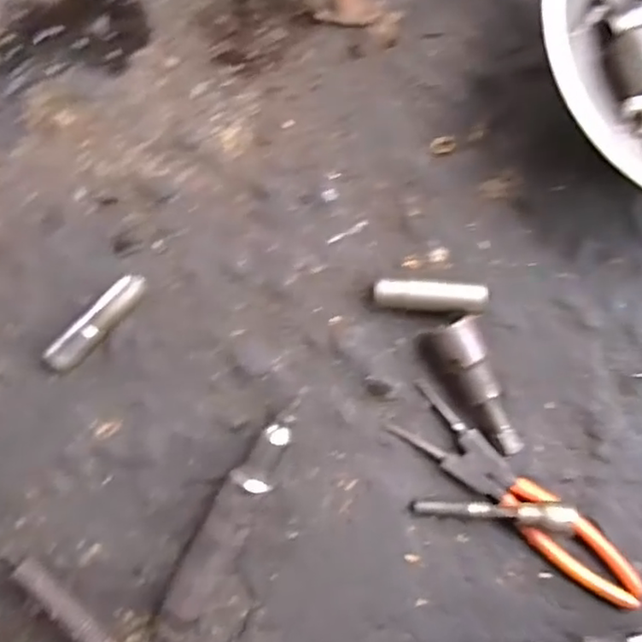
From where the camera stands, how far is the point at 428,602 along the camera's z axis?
464 mm

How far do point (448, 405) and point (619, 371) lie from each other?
0.423ft

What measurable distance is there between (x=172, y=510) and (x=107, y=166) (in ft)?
0.83

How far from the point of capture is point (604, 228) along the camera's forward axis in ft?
1.43

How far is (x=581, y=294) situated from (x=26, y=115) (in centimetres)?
43.2

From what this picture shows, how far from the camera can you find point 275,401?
0.47 meters

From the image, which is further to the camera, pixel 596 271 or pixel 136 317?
pixel 136 317

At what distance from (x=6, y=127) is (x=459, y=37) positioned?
34.1cm

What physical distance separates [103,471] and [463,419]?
0.26 meters

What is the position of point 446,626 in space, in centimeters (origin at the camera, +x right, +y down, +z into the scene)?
(9.3, 21.8, 46.3)

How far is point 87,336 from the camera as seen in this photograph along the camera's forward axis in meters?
0.47

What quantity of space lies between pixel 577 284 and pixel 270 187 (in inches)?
9.43

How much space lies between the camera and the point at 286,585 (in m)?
0.48

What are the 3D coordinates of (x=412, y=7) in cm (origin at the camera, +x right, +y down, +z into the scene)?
(6.9, -23.5, 44.8)

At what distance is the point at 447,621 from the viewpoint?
46.2cm

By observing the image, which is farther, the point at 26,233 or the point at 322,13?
the point at 26,233

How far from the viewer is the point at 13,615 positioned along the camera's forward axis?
1.682 feet

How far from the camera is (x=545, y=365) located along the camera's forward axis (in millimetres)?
450

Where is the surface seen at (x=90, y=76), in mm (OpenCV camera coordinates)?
(-167, -184, 491)

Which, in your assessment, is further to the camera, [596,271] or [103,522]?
[103,522]

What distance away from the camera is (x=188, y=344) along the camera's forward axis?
48.6 cm
